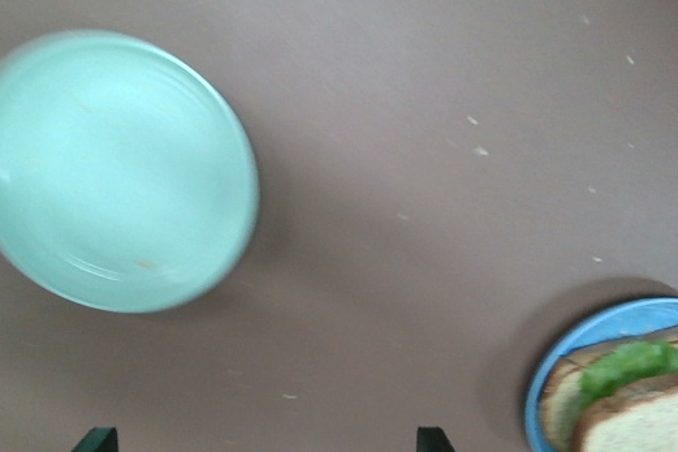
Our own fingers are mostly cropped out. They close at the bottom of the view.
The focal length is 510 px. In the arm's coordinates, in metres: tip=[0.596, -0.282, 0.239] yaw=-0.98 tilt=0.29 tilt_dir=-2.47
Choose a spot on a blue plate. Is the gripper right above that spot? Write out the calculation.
Blue plate: pixel (109, 168)
Spot straight below the gripper: (279, 212)
Error right in the picture ≈ -0.124 m
Error up in the picture ≈ 0.039 m
Picture right, in the arm's axes = (cos(yaw), sin(yaw)) = (cos(-0.98), sin(-0.98)) = (0.557, -0.830)
Picture up, in the arm's axes = (-sin(yaw), cos(yaw)) = (0.830, 0.557)
Move = error right × picture right + error up × picture up = -0.124 × (0.557, -0.830) + 0.039 × (0.830, 0.557) = (-0.037, 0.125) m
Target = tip + move = (0.596, -0.282) + (-0.037, 0.125) = (0.559, -0.157) m
Length of the move = √((-0.037)² + 0.125²) = 0.130 m
Lined up (within 0.02 m)? 0.130 ≥ 0.02, so no
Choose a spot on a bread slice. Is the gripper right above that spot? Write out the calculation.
Bread slice: pixel (642, 442)
Spot straight below the gripper: (279, 212)
Error right in the picture ≈ 0.281 m
Error up in the picture ≈ -0.177 m
Picture right, in the arm's axes = (cos(yaw), sin(yaw)) = (cos(-0.98), sin(-0.98)) = (0.557, -0.830)
Picture up, in the arm's axes = (-sin(yaw), cos(yaw)) = (0.830, 0.557)
Move = error right × picture right + error up × picture up = 0.281 × (0.557, -0.830) + (-0.177) × (0.830, 0.557) = (0.010, -0.332) m
Target = tip + move = (0.596, -0.282) + (0.010, -0.332) = (0.606, -0.614) m
Length of the move = √(0.010² + (-0.332)²) = 0.332 m
Lined up (within 0.02 m)? 0.332 ≥ 0.02, so no
